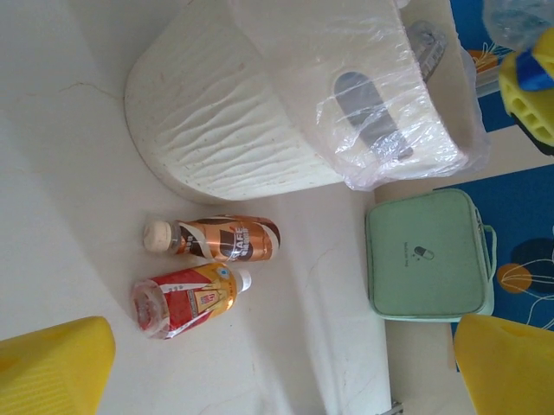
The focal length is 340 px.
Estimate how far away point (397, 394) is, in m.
0.773
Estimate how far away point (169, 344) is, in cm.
36.3
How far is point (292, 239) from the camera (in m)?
0.566
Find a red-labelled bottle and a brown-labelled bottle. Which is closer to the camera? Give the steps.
Red-labelled bottle: pixel (185, 300), depth ≈ 32.2 cm
Brown-labelled bottle: pixel (221, 239), depth ≈ 38.4 cm
Comparison: 32.2 < 38.4
Answer: red-labelled bottle
